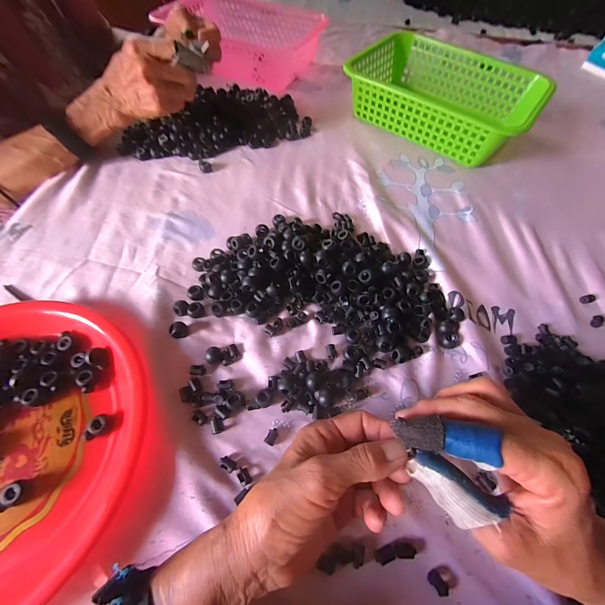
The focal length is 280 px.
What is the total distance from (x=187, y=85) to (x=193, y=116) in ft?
0.219

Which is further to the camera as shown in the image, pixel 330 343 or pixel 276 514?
pixel 330 343

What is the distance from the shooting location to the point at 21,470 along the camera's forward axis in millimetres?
234

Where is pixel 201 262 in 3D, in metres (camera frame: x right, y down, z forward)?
(-0.123, -0.049, 0.340)

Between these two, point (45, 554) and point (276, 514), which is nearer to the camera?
point (276, 514)

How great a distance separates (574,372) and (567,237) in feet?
0.698

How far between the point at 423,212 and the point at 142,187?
41.0 cm

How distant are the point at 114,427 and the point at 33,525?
82 mm

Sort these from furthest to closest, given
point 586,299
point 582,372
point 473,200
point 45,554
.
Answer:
point 473,200 → point 586,299 → point 582,372 → point 45,554

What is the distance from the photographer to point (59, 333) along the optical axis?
11.12 inches

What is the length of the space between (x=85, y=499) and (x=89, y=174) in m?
0.420

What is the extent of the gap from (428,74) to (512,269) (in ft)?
1.403

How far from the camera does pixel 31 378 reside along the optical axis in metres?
0.261

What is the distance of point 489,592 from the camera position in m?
0.212

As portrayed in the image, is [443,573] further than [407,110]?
No

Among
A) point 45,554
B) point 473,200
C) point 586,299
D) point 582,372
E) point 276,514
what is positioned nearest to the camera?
point 276,514

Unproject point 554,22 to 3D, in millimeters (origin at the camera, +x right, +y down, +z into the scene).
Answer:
(648, -719, 718)

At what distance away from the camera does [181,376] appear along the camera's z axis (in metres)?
0.279

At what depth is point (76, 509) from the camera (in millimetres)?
223

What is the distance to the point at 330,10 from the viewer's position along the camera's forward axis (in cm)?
72.2

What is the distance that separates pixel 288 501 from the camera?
167 millimetres

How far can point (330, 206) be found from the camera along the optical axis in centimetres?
40.3

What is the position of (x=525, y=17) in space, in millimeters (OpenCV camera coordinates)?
(581, -743, 729)
